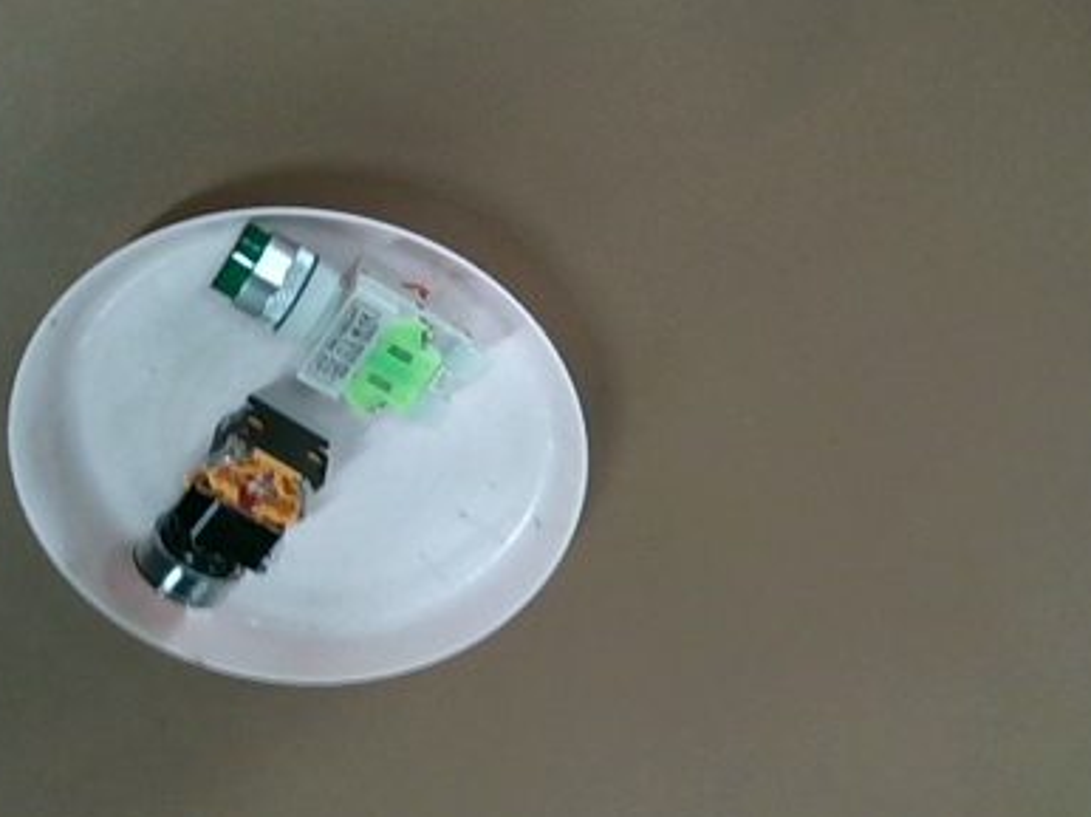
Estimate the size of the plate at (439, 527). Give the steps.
Physical size ≈ 18.4 cm
Edge pixels: (9, 446), (586, 446)
Apparent size = 586 - 9 = 577 px
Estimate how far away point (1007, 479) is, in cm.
43.6
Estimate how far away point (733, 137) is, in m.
0.35
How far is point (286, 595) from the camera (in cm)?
40.9
